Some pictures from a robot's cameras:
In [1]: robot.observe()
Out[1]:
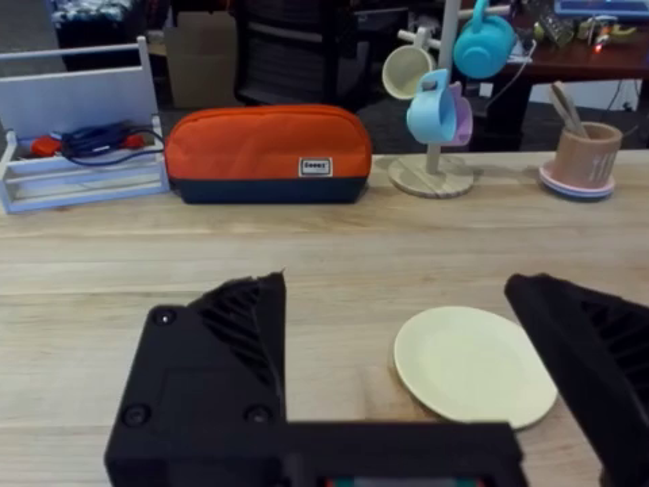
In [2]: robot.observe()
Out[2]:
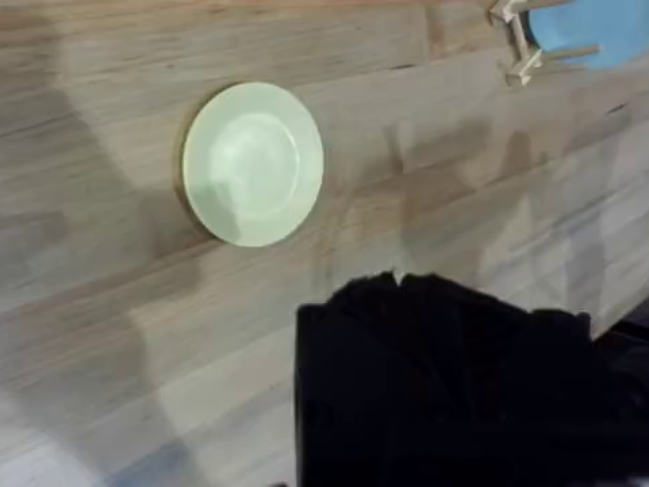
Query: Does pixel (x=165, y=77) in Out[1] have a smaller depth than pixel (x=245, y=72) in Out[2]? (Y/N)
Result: N
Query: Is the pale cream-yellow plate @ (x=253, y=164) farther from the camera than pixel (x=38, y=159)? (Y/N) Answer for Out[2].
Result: Y
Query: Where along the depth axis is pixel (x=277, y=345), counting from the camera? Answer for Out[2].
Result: roughly 39.9 cm
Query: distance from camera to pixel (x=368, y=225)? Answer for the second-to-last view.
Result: roughly 53.1 cm
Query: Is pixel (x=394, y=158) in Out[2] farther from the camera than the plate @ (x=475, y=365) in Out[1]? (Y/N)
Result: Y
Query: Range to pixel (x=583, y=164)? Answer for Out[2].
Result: roughly 65.7 cm
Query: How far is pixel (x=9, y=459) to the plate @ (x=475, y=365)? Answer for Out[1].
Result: roughly 32.7 cm
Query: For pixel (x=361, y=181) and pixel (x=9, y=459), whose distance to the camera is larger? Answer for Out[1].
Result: pixel (x=361, y=181)
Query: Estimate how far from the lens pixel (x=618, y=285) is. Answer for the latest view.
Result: roughly 80.8 cm
